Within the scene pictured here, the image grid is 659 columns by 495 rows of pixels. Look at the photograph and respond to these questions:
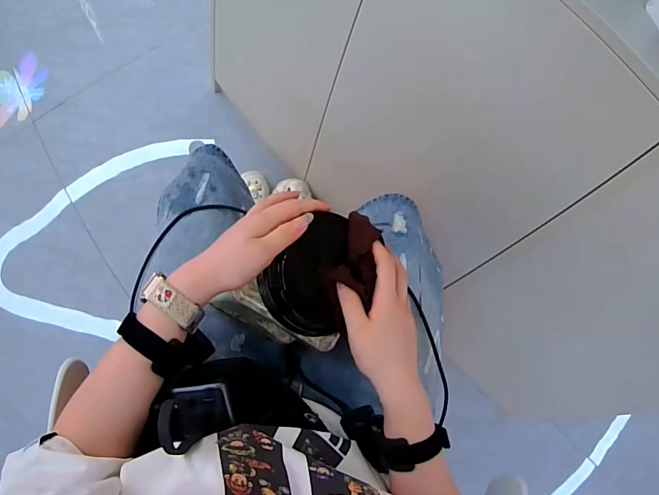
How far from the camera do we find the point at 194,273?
0.372 metres

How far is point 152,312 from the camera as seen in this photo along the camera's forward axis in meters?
0.356

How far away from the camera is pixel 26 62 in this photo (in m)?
1.074

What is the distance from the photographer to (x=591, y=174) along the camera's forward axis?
46.2 cm

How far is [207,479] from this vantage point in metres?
0.258

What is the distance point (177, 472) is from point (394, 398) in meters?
0.194

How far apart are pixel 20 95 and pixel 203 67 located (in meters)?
0.570

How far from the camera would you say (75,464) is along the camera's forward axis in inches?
10.31

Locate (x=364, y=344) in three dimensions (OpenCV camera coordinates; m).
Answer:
(0.029, 0.084, 0.389)

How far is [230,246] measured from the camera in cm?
38.1

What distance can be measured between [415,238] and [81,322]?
88.6 cm

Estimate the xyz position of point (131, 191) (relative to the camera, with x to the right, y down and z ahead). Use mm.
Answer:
(-505, -130, 1074)

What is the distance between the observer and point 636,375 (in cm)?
64.3

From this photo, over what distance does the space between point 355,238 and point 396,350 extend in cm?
11.1

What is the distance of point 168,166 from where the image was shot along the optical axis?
3.547ft

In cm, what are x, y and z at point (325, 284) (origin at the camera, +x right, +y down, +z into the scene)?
(-0.4, 3.4, 41.2)
